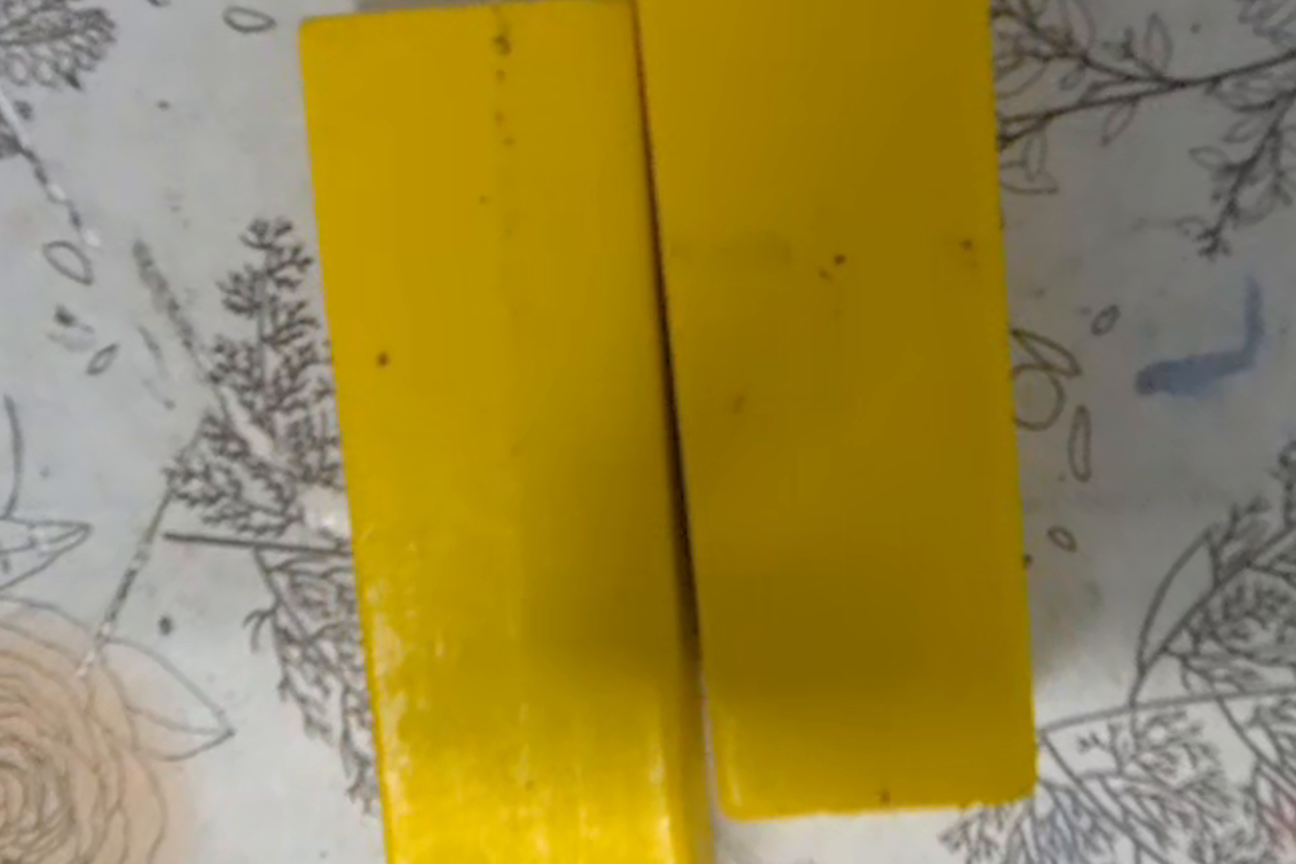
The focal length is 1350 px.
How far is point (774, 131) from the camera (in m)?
0.116
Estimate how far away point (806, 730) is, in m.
0.124
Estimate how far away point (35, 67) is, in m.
0.134
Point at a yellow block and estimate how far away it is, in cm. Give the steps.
Pixel: (477, 115)
Endpoints: (351, 532), (675, 500)
Size in pixels = √((675 - 351)² + (532 - 500)²) = 326 px
True size ≈ 3.0 cm
Depth = focal length · true size / size in pixels = 1350 · 3.0 / 326 = 12.4 cm
